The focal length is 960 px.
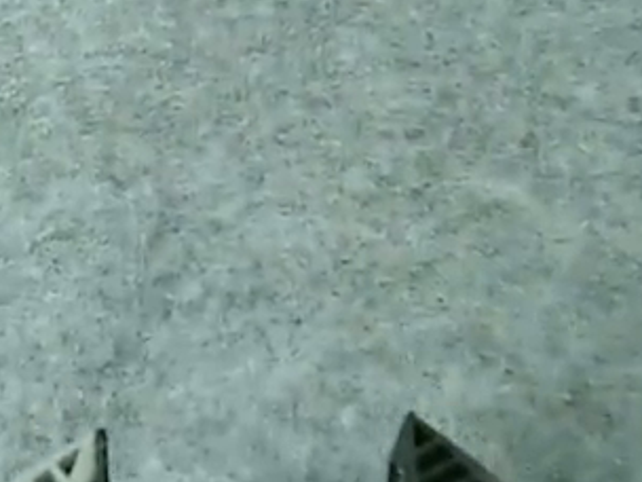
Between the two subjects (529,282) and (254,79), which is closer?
(529,282)

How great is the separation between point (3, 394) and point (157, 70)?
0.295 feet

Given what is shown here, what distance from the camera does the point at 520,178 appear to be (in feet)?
0.742

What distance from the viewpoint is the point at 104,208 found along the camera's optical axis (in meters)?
0.220

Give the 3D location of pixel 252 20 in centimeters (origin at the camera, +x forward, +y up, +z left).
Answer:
(24.7, 5.6, 1.8)

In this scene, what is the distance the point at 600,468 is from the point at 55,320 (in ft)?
0.382

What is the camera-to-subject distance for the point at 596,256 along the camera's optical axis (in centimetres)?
21.8

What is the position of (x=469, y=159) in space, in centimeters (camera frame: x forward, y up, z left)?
(22.8, 1.8, -3.4)

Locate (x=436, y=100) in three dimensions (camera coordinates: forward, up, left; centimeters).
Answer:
(23.5, 3.3, -2.7)

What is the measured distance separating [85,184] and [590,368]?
11.8 centimetres

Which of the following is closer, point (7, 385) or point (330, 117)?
point (7, 385)

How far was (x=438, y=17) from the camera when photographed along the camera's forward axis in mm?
247

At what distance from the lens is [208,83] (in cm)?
23.7

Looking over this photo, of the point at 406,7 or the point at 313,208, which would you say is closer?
the point at 313,208

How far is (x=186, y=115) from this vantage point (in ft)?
0.764

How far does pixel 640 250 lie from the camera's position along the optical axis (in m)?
0.219

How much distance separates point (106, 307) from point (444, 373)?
74mm

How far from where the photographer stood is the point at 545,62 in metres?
0.241

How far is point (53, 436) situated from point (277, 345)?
0.051 m

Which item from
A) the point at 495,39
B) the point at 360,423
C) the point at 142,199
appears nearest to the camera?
the point at 360,423

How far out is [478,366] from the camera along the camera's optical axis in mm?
205

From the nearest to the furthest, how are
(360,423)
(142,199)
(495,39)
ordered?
(360,423) < (142,199) < (495,39)
